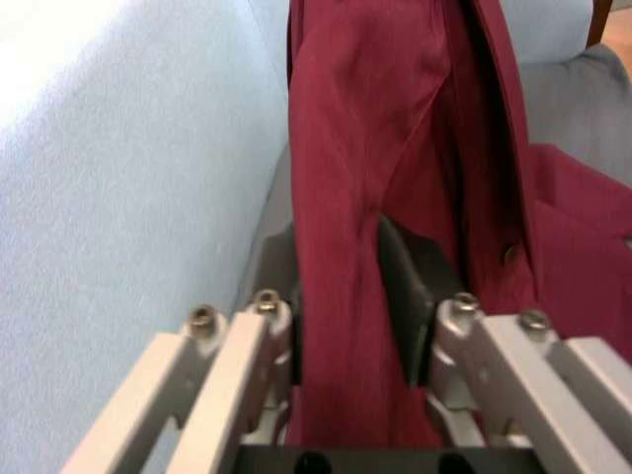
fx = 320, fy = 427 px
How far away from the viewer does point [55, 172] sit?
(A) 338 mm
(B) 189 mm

A

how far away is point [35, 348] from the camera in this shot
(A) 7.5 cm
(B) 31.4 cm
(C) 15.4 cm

B

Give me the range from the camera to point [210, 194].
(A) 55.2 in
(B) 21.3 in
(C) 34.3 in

B

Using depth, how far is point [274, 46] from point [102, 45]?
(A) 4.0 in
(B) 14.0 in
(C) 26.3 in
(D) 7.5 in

B

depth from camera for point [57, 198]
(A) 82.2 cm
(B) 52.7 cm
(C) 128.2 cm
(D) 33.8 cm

D

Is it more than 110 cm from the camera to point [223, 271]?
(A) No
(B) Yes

A

